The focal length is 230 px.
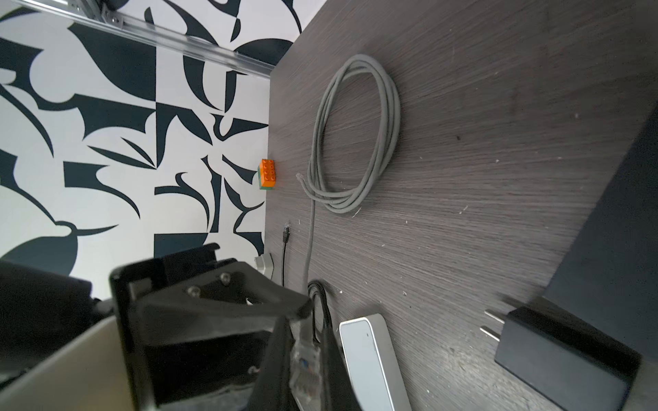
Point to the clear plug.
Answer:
(306, 359)

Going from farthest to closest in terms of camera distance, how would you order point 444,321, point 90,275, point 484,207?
point 90,275
point 444,321
point 484,207

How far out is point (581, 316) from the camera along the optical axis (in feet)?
0.389

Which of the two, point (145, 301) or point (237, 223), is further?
point (237, 223)

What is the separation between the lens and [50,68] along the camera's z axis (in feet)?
1.679

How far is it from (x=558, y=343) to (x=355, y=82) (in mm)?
318

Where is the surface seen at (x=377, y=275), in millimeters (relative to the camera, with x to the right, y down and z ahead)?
(76, 78, 282)

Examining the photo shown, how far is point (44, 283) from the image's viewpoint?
0.466ft

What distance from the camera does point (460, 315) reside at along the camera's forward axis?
0.195 meters

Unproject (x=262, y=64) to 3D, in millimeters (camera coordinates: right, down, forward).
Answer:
(-159, -406, 697)

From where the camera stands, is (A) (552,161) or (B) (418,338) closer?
(A) (552,161)

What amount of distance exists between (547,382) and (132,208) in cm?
78.1

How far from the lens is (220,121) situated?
0.685 m

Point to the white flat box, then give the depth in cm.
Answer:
[370, 363], 25.8 cm

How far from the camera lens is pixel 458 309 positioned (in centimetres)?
19.6

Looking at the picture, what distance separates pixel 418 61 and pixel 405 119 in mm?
53

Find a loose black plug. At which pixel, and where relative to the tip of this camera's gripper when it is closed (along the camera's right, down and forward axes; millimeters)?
[286, 233], offset (-64, 4, 430)

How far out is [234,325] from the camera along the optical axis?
0.103 m

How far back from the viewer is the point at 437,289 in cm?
21.3

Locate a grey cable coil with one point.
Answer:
(355, 135)

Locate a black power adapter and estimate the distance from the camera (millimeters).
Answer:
[562, 355], 124 millimeters

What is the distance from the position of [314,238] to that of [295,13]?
45.1 centimetres
